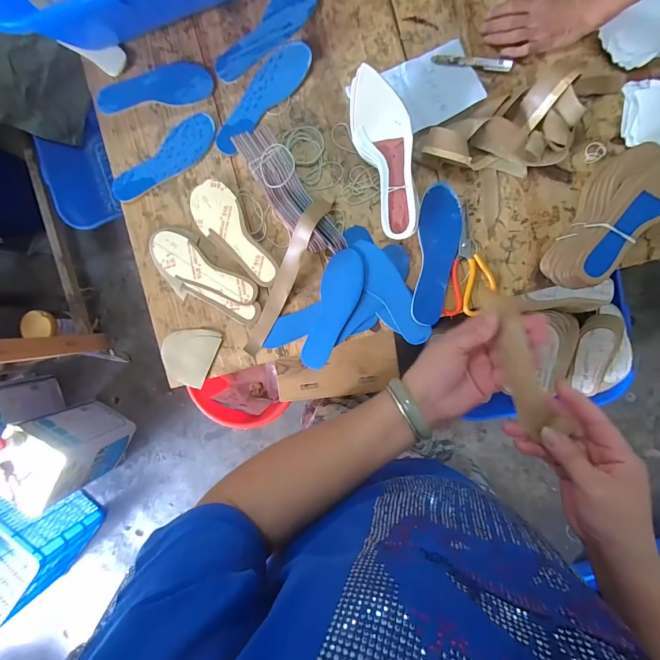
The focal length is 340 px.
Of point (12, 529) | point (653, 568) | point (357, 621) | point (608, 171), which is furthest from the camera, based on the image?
point (12, 529)

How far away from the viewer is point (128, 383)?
59.11 inches

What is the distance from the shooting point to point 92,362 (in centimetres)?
147.3

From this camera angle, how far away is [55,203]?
133.7 centimetres

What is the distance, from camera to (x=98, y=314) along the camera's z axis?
1479mm

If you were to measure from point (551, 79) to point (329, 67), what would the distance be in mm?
372

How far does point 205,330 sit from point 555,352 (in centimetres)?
89.7

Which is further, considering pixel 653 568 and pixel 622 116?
pixel 622 116

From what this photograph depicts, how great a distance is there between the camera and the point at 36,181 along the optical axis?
4.717ft

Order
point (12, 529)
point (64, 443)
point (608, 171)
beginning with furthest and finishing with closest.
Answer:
1. point (12, 529)
2. point (64, 443)
3. point (608, 171)

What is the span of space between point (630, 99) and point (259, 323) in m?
0.74

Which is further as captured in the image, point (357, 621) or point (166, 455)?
point (166, 455)

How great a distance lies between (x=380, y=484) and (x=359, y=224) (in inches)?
17.79

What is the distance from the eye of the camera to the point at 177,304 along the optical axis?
0.68 m

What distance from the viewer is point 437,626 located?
170mm

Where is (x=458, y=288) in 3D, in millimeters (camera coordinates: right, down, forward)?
(228, -73, 604)

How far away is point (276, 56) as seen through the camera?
63.6 cm

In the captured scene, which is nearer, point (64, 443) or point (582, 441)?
point (582, 441)

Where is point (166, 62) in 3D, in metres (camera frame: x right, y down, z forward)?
(-0.322, -0.527, 0.669)

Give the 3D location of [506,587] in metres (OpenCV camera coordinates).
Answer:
(0.110, 0.160, 0.212)

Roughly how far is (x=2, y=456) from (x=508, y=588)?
159.7 cm

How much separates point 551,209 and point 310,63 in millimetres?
507

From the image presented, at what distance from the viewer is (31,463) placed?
117.8cm
